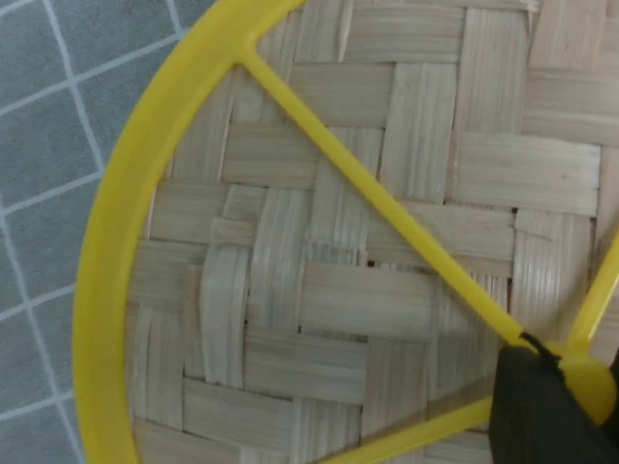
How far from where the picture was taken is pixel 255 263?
0.155m

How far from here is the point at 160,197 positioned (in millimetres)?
167

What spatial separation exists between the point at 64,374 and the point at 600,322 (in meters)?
0.209

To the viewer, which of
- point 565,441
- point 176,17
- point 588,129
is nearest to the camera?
point 565,441

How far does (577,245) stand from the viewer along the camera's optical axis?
0.143 m

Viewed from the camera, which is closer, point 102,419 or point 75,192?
point 102,419

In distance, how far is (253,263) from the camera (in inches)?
6.11

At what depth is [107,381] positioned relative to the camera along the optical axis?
0.166 metres

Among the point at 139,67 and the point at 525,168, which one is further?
the point at 139,67

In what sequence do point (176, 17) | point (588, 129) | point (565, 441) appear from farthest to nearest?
point (176, 17) > point (588, 129) > point (565, 441)

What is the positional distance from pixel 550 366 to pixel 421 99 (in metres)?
0.074

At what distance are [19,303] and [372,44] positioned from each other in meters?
0.191

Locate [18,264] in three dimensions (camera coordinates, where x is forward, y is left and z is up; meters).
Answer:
(0.271, 0.122, -0.013)

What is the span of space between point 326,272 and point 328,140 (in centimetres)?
3.3

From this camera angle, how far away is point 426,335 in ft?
0.474

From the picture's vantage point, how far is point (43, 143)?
0.881ft

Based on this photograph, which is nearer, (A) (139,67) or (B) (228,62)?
(B) (228,62)

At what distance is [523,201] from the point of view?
5.77 inches

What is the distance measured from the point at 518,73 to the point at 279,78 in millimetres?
58

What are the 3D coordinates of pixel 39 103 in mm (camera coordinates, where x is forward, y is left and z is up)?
(269, 112, 53)

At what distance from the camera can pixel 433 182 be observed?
0.494ft

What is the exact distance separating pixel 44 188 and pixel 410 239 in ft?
0.597

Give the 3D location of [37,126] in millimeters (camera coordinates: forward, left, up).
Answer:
(269, 113, 44)
